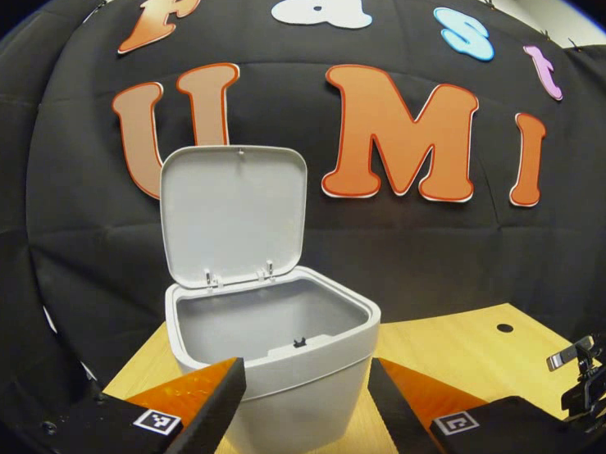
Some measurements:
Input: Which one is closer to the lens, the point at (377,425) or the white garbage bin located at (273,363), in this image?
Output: white garbage bin located at (273,363)
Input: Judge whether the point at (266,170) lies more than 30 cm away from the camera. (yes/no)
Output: Yes.
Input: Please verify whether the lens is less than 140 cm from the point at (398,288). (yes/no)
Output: Yes.
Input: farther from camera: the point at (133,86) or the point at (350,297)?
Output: point at (133,86)
